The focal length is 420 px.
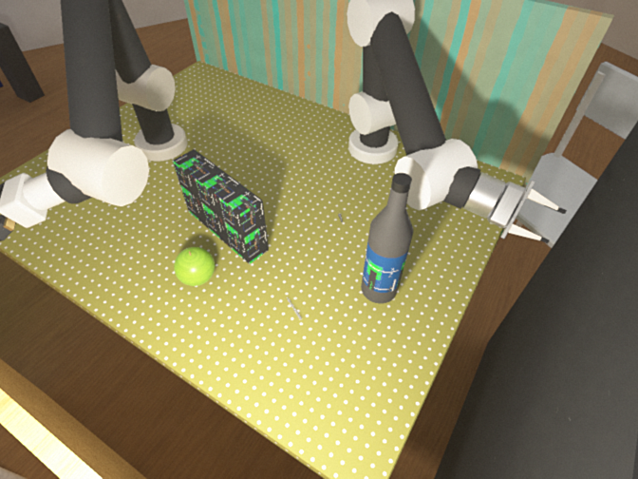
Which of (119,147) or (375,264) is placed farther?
(375,264)

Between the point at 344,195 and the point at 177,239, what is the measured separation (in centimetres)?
41.4

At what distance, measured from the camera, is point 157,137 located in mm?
1113

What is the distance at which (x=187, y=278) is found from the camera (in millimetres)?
835

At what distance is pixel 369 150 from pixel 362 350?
55.8cm

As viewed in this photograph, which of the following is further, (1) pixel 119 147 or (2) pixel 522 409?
(2) pixel 522 409

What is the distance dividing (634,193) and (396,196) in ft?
1.275

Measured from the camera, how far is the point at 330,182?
1093 mm

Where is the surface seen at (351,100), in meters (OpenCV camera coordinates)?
(0.084, -0.355, 1.077)

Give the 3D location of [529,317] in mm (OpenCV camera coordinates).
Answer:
(532, 198, 1065)

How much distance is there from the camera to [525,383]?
0.792 m

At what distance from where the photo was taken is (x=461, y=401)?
60.62 inches

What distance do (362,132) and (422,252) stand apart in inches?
14.13

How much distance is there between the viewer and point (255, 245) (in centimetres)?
89.6

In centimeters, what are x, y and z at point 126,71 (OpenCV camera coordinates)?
(-43.7, -38.1, 96.4)

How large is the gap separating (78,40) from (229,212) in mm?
385

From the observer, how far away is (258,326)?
32.34 inches

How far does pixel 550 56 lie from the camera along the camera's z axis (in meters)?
0.903

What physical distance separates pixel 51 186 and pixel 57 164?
3.9 cm

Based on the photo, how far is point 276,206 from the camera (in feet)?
3.393
